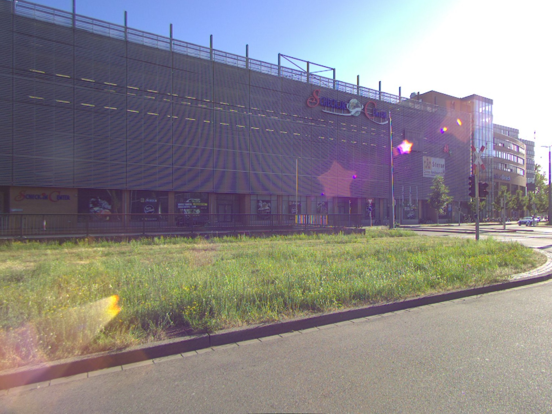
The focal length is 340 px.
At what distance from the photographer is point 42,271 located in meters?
7.58

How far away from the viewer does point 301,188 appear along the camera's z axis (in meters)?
53.9

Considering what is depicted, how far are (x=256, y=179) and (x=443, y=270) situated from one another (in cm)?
4336

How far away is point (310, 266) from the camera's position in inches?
343

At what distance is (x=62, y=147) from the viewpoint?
126 feet

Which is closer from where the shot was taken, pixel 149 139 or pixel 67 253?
pixel 67 253

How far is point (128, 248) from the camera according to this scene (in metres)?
13.7

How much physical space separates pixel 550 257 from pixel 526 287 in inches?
210

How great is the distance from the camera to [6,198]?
130 ft

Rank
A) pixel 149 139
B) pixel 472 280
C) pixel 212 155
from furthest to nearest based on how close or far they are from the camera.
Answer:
pixel 212 155, pixel 149 139, pixel 472 280

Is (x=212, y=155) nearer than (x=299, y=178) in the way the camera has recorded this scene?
Yes

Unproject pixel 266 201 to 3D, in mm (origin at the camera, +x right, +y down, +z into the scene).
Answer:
(-1467, -715, 51016)

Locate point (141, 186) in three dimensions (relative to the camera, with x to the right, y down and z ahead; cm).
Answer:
(-1646, -243, 4218)

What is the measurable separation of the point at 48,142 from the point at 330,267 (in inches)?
1591

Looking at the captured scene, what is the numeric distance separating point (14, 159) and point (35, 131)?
138 inches

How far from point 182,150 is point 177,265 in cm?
3829

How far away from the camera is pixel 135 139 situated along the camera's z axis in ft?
137

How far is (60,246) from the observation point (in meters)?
14.5

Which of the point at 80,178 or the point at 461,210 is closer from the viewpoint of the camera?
the point at 80,178

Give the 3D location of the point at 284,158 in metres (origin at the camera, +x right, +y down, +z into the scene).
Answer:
(1.24, -7.12, 51.93)

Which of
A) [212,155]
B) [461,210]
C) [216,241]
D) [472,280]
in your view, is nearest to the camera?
[472,280]

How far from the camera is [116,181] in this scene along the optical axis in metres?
40.8

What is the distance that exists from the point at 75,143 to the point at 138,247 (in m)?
32.1
